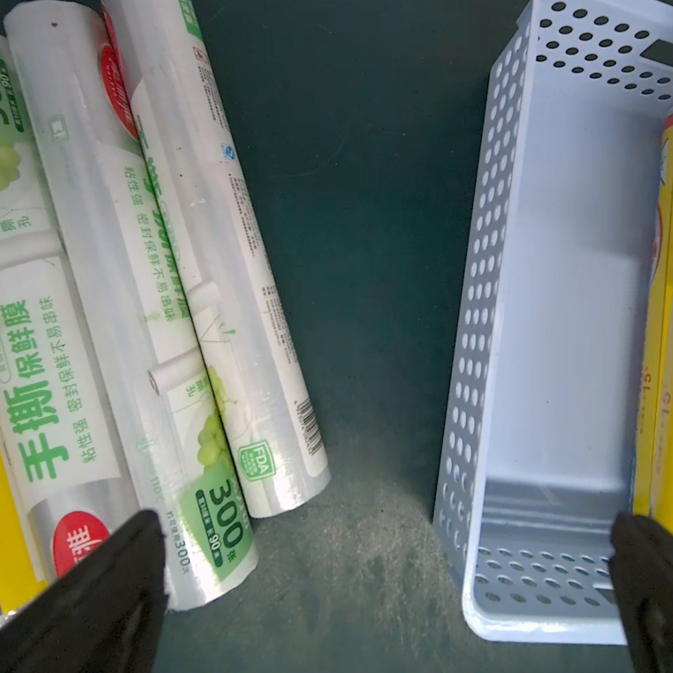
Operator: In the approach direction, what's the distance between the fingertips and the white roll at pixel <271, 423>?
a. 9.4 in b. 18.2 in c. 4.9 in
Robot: c. 4.9 in
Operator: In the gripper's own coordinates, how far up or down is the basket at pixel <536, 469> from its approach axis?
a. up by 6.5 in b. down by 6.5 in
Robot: b. down by 6.5 in
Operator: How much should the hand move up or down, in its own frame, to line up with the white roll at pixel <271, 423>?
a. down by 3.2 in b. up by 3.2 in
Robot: a. down by 3.2 in
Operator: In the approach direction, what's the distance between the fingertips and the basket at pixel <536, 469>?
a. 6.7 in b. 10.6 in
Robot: a. 6.7 in
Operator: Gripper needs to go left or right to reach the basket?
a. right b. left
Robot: a. right
